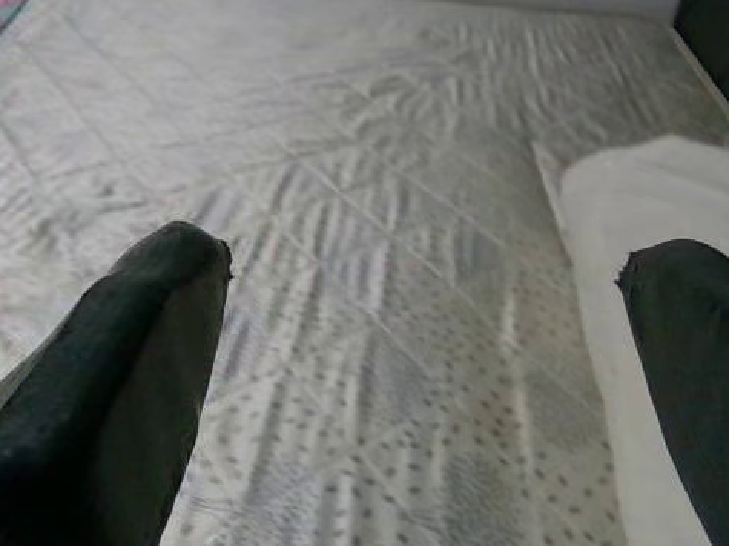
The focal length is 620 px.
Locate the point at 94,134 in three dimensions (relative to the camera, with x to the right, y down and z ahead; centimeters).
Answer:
(-35.8, -18.4, 82.5)

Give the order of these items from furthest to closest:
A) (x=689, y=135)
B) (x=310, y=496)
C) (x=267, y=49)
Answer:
(x=267, y=49) > (x=689, y=135) > (x=310, y=496)

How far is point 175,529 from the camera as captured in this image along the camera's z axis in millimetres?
449

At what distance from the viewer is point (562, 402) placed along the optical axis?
55.3cm

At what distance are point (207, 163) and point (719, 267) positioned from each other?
0.755 m

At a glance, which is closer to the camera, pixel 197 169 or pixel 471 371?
pixel 471 371

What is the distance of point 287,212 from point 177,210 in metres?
0.124

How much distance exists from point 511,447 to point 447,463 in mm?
58

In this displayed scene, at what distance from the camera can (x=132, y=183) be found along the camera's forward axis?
748 millimetres

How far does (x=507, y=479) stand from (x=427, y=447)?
6.6 cm

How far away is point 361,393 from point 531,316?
0.199 meters

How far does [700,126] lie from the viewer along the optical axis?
0.924 meters

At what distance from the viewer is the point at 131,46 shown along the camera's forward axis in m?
1.030

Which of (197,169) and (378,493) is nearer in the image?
(378,493)

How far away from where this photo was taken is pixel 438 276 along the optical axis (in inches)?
25.92

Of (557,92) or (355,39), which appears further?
(355,39)

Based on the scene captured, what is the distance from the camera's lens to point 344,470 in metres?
0.490

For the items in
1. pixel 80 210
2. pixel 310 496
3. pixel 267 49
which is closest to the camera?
pixel 310 496

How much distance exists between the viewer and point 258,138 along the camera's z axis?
83.6 centimetres

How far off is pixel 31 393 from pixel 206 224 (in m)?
0.654

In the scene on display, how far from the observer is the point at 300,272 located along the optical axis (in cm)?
65.0

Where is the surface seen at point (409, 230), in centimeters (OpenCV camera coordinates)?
(5.1, -4.8, 71.1)

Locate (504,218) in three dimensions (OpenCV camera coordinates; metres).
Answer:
(0.166, -0.065, 0.741)
